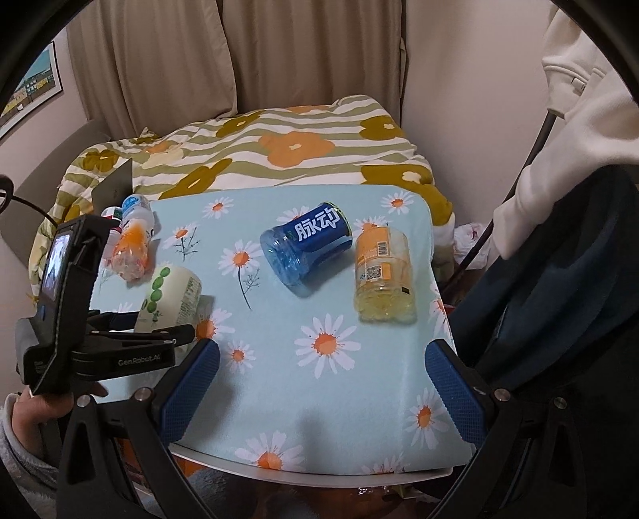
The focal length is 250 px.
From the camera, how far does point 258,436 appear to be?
182 mm

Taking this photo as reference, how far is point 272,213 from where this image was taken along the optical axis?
0.355 metres

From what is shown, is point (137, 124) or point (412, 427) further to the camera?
point (137, 124)

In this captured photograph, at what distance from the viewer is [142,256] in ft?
0.925

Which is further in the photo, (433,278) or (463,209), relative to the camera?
(463,209)

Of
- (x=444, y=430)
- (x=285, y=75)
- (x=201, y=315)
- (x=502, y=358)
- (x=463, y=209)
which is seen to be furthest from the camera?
(x=285, y=75)

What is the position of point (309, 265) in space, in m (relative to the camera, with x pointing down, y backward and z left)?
(-0.007, -0.252, 0.012)

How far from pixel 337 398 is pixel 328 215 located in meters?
0.183

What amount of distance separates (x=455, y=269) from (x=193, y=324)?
0.671 m

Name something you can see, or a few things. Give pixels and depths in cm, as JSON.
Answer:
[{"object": "blue cup", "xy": [308, 248], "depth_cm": 24.5}, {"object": "orange cup", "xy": [131, 252], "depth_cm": 26.5}, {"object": "yellow cup", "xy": [383, 276], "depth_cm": 21.2}, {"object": "striped bedspread", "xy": [278, 147], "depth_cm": 84.3}, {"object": "daisy tablecloth", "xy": [320, 399], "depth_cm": 20.3}]

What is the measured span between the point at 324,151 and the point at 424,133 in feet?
1.865

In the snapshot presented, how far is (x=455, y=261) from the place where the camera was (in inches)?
25.36

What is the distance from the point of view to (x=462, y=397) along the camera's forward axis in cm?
7.1

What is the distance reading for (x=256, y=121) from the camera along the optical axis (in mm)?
972

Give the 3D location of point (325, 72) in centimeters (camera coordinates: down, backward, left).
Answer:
(-120.6, -112.3, -2.6)

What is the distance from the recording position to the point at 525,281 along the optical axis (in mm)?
157

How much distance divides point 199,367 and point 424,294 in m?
0.198

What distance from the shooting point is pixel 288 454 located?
171 mm
